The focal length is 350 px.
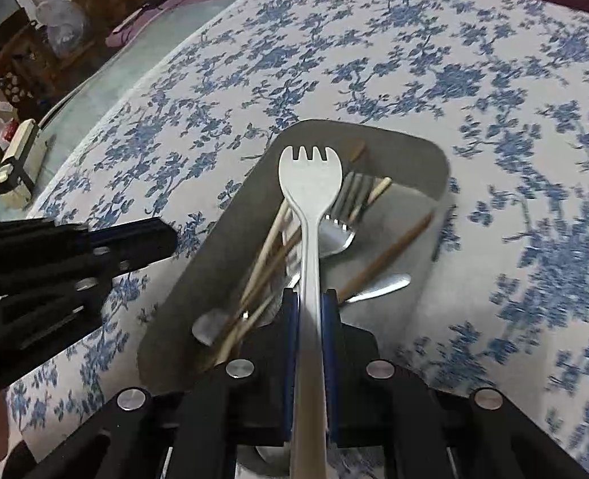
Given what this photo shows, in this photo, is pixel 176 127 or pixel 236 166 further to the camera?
pixel 176 127

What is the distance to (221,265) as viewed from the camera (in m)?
0.231

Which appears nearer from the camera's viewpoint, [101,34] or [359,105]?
[359,105]

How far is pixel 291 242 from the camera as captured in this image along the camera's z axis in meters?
0.240

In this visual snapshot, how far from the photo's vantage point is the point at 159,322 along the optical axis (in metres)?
0.195

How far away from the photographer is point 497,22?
1.068ft

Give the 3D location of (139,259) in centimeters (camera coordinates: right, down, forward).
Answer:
(-7.5, 1.1, 15.9)

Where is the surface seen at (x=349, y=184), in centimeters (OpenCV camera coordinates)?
(4.2, -4.2, 26.3)

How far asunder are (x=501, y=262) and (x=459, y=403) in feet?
0.528

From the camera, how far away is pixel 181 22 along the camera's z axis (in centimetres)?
62.9

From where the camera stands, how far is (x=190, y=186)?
325 mm

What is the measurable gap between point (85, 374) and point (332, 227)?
0.247 metres

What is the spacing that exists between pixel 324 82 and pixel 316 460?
34.6 centimetres

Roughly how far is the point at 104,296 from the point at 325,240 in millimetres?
135

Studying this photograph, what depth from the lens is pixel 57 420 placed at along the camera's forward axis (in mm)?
235

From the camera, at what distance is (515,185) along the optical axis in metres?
0.220

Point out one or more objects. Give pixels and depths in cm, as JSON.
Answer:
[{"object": "white plastic fork", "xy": [308, 230], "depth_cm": 13.8}, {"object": "tray", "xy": [221, 241], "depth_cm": 22.3}]

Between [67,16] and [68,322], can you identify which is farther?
[67,16]
